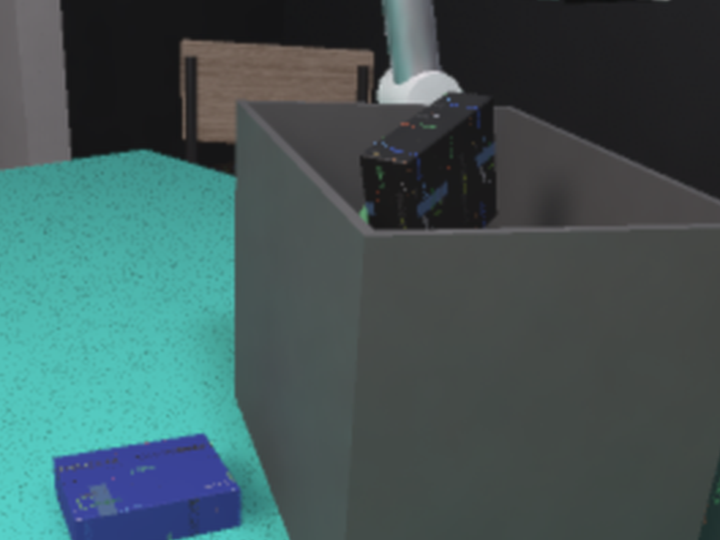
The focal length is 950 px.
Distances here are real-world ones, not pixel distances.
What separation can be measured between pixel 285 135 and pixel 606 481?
330mm

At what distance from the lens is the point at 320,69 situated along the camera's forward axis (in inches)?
86.39

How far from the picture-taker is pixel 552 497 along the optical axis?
0.456 m

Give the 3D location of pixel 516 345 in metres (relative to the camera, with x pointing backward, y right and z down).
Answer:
(-0.420, 0.070, 0.033)

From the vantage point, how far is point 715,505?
51.6 centimetres

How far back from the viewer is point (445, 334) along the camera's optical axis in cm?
40.8

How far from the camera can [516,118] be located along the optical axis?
0.685 metres

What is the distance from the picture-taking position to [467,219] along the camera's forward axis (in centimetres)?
54.9

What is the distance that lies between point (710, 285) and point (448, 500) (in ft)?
0.519

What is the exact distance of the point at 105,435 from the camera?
657 millimetres

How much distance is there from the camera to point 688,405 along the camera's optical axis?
461 millimetres

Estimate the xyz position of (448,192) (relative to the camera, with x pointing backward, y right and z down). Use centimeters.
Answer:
(-52.3, 4.9, -4.1)

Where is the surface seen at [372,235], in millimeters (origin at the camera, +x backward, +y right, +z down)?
(-383, 5, -13)

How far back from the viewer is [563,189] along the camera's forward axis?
2.042 ft
